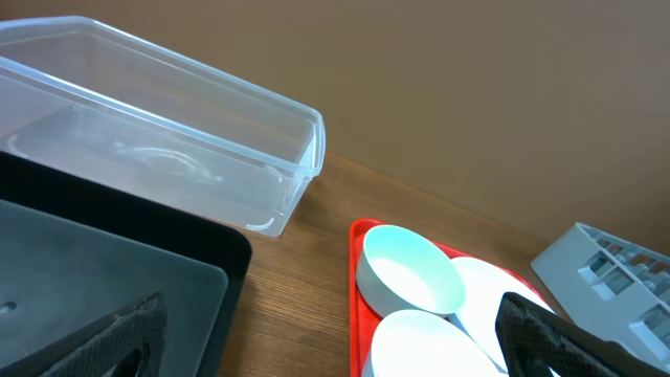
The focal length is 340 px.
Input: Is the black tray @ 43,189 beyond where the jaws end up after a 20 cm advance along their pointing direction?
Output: no
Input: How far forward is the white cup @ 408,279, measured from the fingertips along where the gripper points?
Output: approximately 23.7 cm
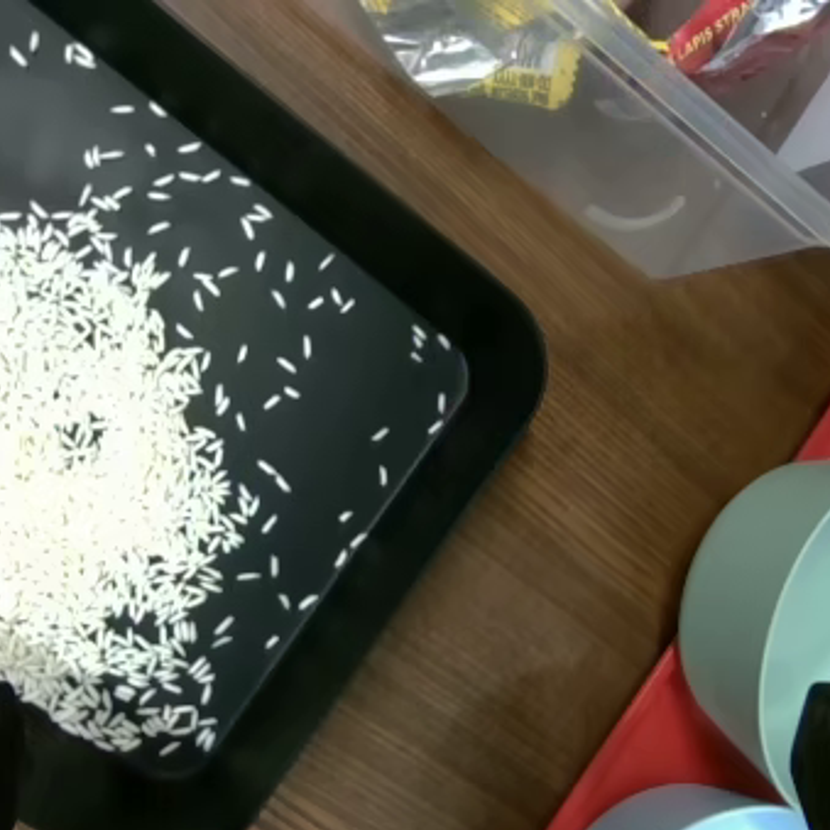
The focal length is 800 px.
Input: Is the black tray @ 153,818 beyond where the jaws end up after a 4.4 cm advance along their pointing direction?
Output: yes
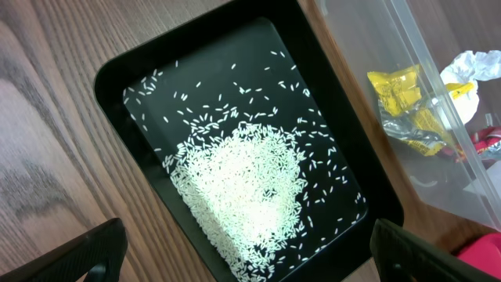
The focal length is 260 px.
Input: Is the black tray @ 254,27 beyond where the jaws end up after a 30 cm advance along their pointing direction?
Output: no
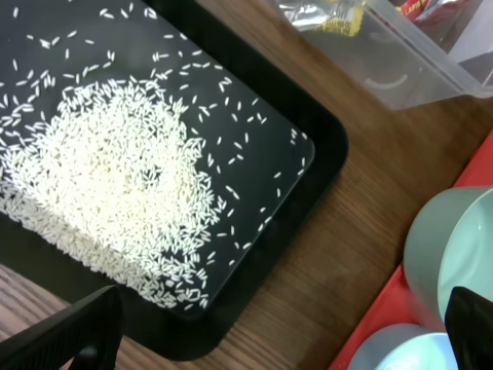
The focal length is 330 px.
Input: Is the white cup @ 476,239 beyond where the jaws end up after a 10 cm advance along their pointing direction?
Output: yes
